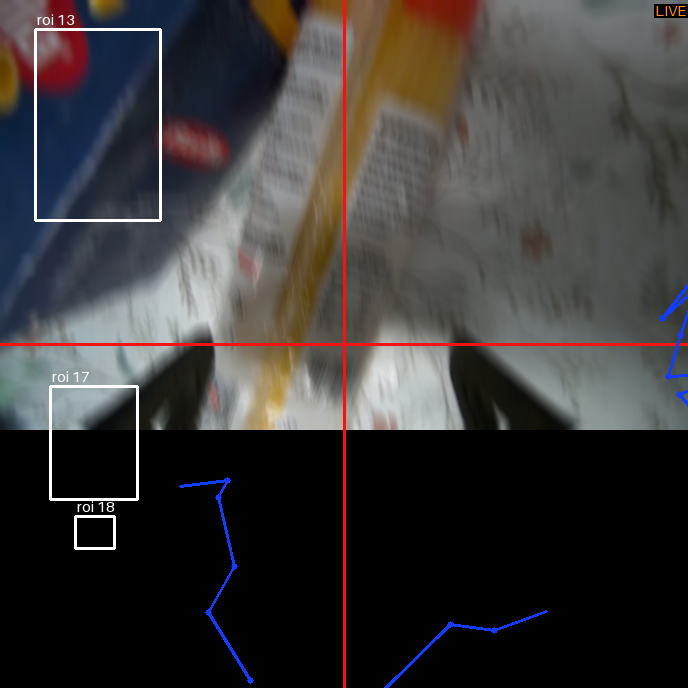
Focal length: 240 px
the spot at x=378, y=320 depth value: 107 mm
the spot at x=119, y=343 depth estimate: 158 mm
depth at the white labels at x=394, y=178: 97 mm
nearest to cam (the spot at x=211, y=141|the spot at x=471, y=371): the spot at x=471, y=371
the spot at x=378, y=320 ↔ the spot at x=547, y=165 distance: 106 mm
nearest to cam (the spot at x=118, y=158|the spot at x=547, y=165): the spot at x=118, y=158
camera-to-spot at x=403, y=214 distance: 100 mm
